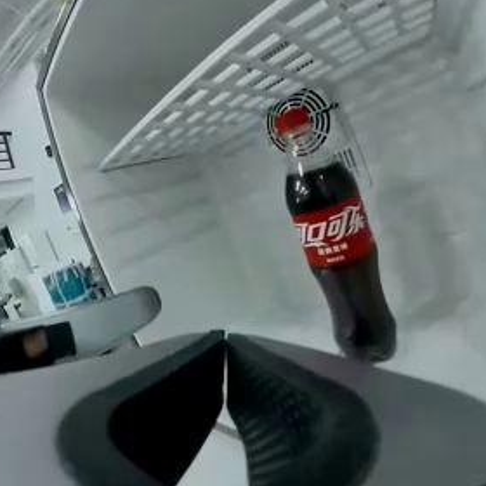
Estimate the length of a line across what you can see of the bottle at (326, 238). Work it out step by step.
Physical size: about 5.4 cm
Edges: (302, 246), (367, 225)
Size in the image = sqrt((367 - 302)^2 + (246 - 225)^2) = 68 px
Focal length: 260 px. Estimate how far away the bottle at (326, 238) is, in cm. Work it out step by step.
Distance from the camera = focal length * physical size / size in the image = 260 * 5.4 / 68 = 20.6 cm
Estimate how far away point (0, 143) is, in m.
3.603
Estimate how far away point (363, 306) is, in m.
0.205
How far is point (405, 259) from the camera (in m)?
0.270
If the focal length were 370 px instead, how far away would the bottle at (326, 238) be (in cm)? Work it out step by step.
Distance from the camera = focal length * physical size / size in the image = 370 * 5.4 / 68 = 29.4 cm
